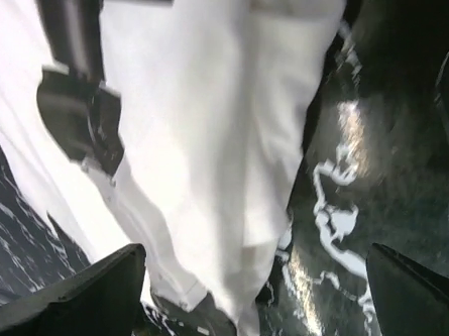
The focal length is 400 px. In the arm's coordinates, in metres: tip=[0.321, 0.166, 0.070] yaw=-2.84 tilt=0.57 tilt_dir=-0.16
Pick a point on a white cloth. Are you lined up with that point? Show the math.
White cloth: at (216, 71)
Where the gripper would land: (316, 179)
Error right in the image: about -0.028 m
Error up in the image: about 0.057 m
Image right, in the arm's axes = (cos(yaw), sin(yaw)) = (cos(-2.84), sin(-2.84)) = (-0.955, -0.297)
Image up, in the arm's axes = (-sin(yaw), cos(yaw)) = (0.297, -0.955)
Move = error right * image right + error up * image up = -0.028 * (-0.955, -0.297) + 0.057 * (0.297, -0.955) = (0.044, -0.046) m
Target = tip + move = (0.321, 0.166) + (0.044, -0.046) = (0.365, 0.120) m
Length of the move = sqrt(0.044^2 + (-0.046)^2) = 0.064 m
Lined up (within 0.02 m)? 0.064 >= 0.02, so no
